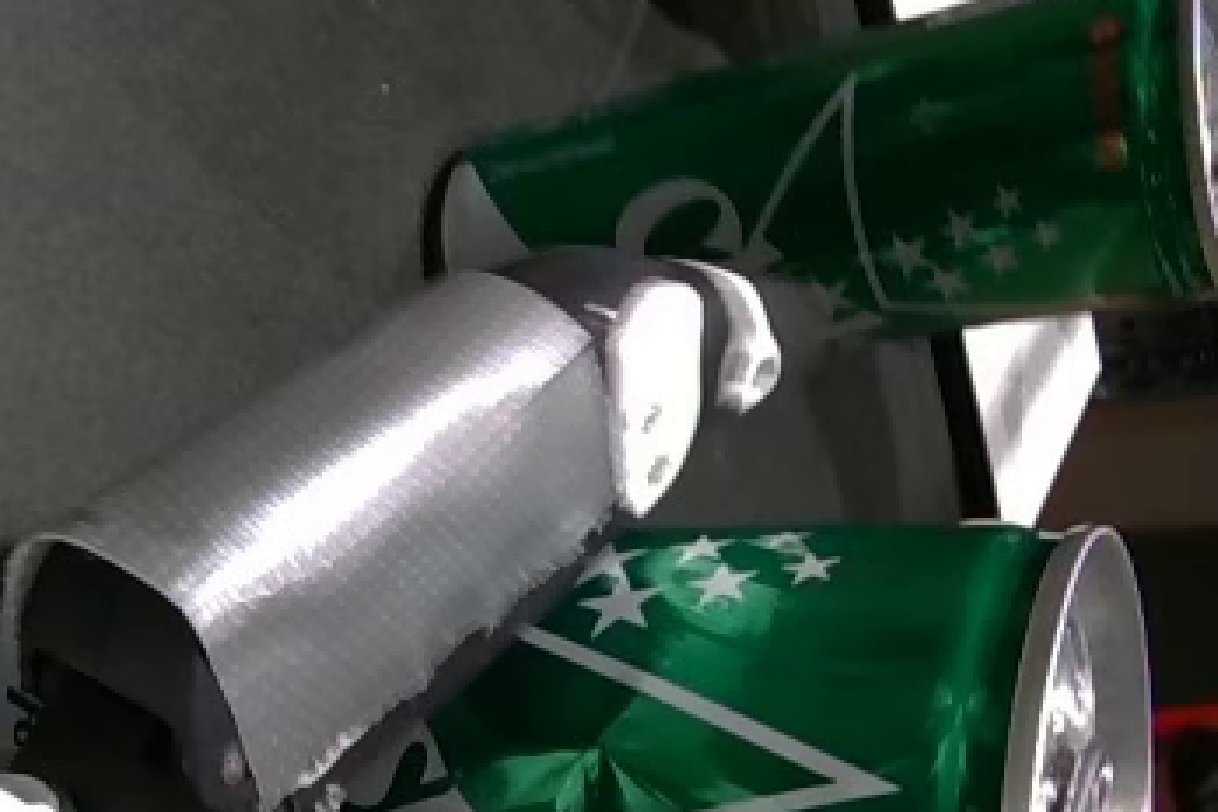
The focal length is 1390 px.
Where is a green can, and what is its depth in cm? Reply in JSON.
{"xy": [1048, 145], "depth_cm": 19.2}
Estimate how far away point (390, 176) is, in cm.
24.9
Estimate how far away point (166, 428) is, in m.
0.206
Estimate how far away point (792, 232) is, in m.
0.216
